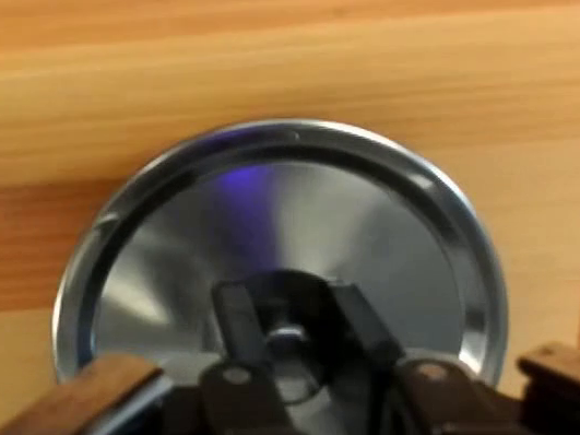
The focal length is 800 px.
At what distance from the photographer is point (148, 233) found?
0.17 meters

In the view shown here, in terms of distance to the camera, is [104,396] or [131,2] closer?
[104,396]

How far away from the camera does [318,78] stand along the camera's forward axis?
7.37 inches

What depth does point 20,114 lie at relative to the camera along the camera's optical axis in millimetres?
177

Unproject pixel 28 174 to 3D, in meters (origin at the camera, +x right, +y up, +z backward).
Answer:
(-0.061, 0.010, -0.181)

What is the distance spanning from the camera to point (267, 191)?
17.1 cm

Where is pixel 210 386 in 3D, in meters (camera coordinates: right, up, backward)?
(-0.012, -0.026, -0.122)

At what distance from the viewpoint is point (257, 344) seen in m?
0.14

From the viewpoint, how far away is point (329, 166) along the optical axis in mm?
172

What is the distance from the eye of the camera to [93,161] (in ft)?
0.60

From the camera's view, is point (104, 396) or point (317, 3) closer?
point (104, 396)

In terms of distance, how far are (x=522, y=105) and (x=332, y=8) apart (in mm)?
50

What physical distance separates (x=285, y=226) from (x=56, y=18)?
6.9 cm

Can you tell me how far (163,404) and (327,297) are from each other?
5.4 centimetres

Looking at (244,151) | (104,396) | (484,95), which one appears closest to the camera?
(104,396)

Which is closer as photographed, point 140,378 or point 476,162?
point 140,378

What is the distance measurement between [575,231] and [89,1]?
0.417 feet

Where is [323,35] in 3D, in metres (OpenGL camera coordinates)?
(0.007, 0.041, -0.185)

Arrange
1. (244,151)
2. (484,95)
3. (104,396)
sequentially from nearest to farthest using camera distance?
(104,396) < (244,151) < (484,95)

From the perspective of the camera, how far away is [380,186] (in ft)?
0.58

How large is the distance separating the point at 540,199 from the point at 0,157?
5.04 inches

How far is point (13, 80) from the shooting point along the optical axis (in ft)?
0.57

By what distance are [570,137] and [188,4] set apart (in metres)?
0.09
